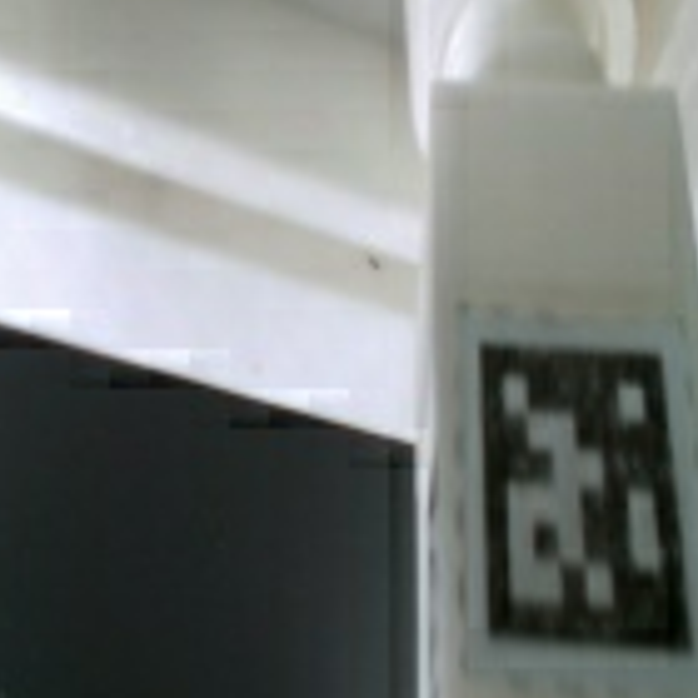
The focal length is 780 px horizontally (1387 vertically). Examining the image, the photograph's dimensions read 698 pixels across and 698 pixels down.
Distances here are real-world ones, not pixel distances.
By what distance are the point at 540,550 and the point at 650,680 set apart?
0.042 feet

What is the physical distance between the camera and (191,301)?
0.138 metres

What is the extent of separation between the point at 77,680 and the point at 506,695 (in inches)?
8.15

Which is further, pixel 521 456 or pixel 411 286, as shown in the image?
pixel 411 286

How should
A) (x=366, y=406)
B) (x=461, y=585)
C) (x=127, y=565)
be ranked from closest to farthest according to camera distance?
(x=461, y=585) → (x=366, y=406) → (x=127, y=565)

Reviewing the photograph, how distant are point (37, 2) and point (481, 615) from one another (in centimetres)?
9.0

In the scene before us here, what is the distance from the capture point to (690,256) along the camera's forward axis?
0.094 metres

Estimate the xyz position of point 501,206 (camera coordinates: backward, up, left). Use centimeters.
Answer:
(-9.6, 1.0, -1.9)

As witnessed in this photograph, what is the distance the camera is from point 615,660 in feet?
0.263

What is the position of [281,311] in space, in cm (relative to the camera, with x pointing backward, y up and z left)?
(-14.1, 0.4, 1.2)

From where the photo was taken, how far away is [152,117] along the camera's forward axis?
0.126m

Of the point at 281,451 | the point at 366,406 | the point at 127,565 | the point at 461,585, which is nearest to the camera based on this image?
the point at 461,585

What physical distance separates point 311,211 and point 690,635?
7.4 centimetres

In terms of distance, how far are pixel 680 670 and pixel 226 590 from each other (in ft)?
0.553

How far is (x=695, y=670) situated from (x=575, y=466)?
0.017 metres

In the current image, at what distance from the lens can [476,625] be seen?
3.20 inches

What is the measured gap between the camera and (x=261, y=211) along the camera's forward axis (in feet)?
0.440

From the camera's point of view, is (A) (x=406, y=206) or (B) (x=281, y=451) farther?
(B) (x=281, y=451)

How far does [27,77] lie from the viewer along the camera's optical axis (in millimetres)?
121

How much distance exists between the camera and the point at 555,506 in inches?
3.33

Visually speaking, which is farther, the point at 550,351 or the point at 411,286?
the point at 411,286

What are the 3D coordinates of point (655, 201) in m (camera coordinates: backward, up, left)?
(-0.096, 0.010, -0.037)

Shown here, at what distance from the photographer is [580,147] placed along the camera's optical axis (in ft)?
0.324
